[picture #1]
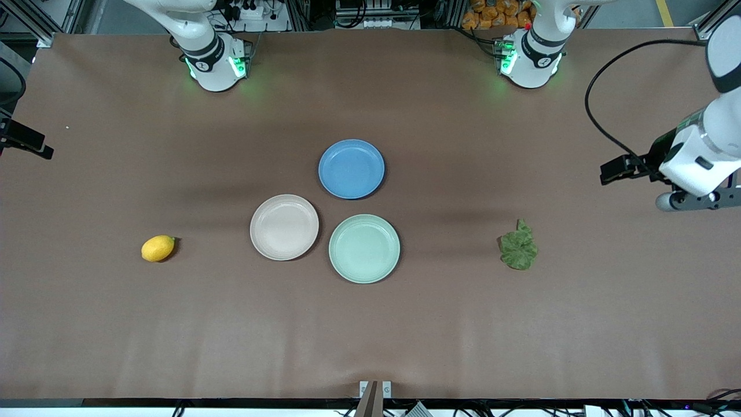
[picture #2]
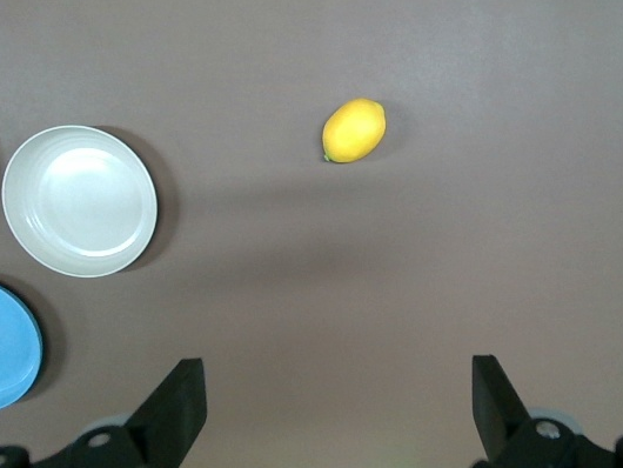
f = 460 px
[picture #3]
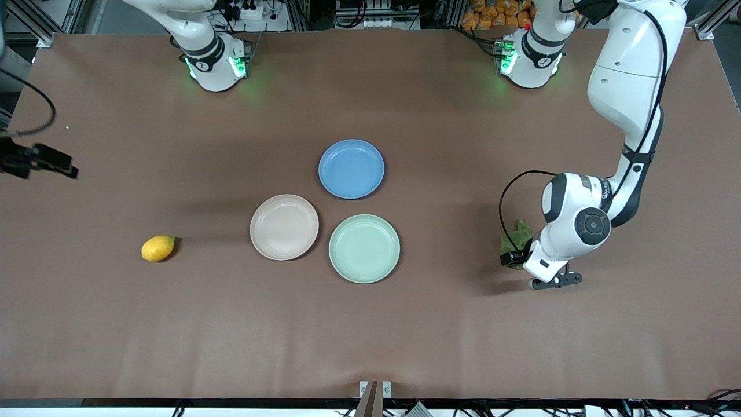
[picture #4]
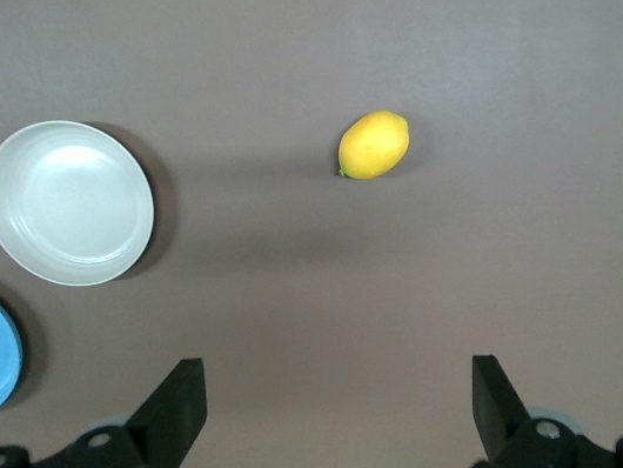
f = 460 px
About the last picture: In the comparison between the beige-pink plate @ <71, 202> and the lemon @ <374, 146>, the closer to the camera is the lemon.
